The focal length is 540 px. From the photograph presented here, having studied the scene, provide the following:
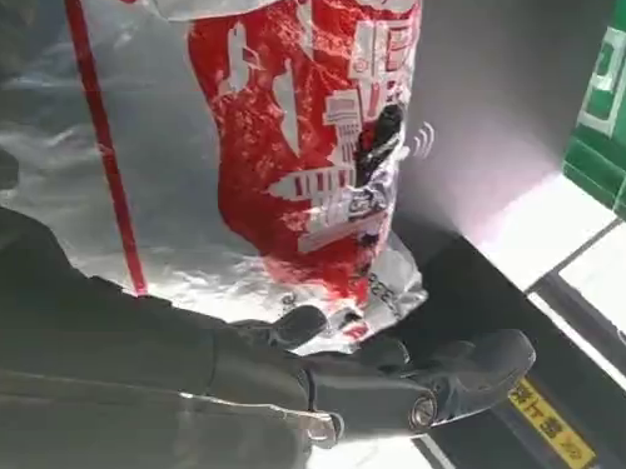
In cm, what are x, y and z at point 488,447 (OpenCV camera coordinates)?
(12.8, 15.5, 38.5)

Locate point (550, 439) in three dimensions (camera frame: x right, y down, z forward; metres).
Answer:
(0.172, 0.150, 0.378)

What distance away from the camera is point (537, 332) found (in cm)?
42.5

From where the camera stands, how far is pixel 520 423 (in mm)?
389

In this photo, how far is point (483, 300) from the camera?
44.9 cm

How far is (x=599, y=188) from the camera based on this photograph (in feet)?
1.79

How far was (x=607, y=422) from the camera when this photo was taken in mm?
376

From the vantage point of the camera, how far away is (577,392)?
1.286 ft

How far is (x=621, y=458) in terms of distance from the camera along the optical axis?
36.2 cm

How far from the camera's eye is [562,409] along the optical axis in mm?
388

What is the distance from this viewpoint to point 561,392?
39.4 centimetres
